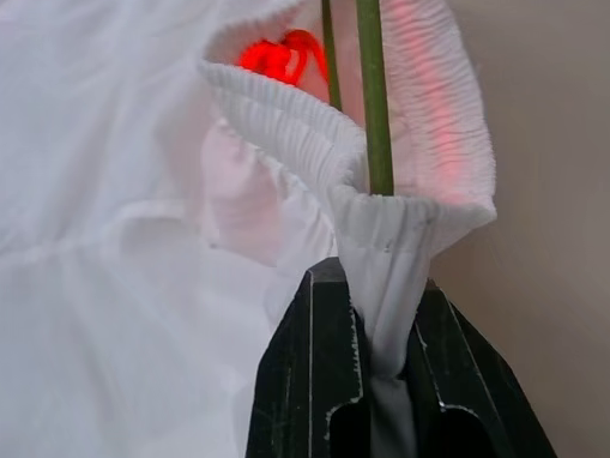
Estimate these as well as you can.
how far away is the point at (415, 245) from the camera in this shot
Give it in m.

0.063 m

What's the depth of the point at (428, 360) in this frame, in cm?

6.2 cm

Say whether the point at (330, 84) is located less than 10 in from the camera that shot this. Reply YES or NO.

YES

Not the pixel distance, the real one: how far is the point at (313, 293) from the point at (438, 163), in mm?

50 mm

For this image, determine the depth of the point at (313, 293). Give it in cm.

6.9 cm

